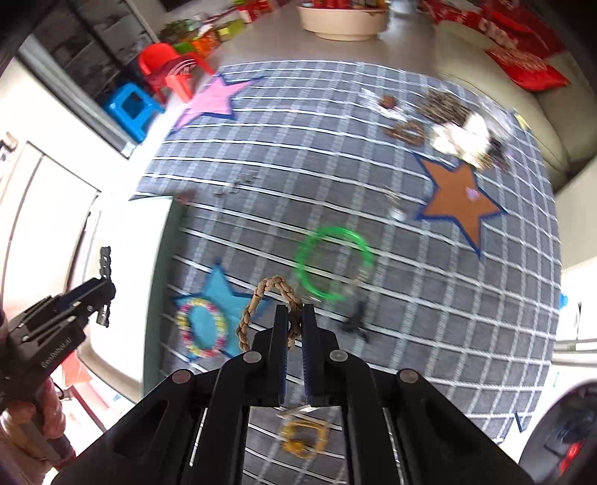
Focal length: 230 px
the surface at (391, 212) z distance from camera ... 25.4 centimetres
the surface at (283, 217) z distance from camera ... 27.6 centimetres
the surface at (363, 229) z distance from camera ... 25.4 centimetres
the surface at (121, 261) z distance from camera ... 30.7 centimetres
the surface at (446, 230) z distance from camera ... 23.5 centimetres
